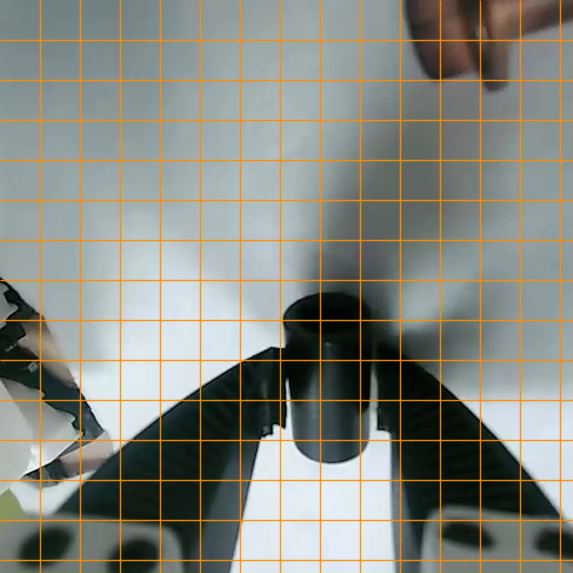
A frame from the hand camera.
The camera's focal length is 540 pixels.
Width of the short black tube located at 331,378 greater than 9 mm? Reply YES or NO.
YES
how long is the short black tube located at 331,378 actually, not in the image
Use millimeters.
Looks like 42 mm.
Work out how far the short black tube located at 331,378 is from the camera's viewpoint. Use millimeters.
It's roughly 121 mm from the lens.
